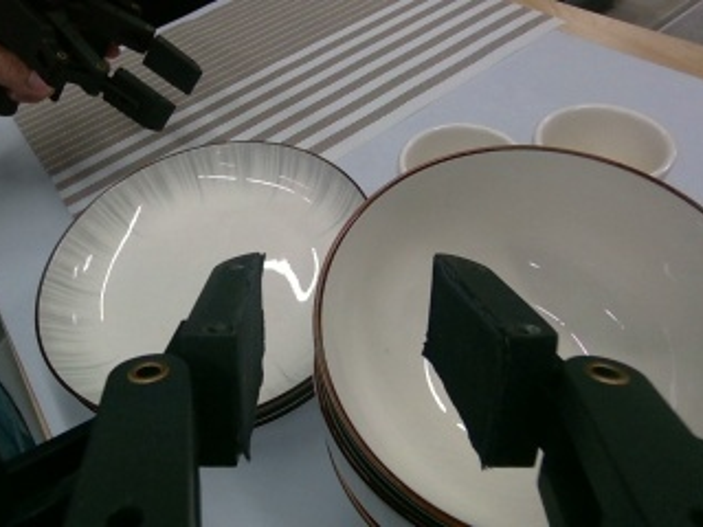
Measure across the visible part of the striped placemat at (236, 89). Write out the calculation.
Actual span ~ 49.8 cm
Edge pixels: (23, 133), (557, 24)
Span in the image = sqrt((557 - 23)**2 + (133 - 24)**2) = 545 px
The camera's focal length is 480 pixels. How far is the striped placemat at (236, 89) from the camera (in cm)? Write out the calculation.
Depth = focal length * actual span / span in the image = 480 * 49.8 / 545 = 43.9 cm
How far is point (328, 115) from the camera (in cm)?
38.8
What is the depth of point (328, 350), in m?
0.138
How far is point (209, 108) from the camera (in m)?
0.416
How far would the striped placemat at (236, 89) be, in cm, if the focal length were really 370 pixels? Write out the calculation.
Depth = focal length * actual span / span in the image = 370 * 49.8 / 545 = 33.8 cm
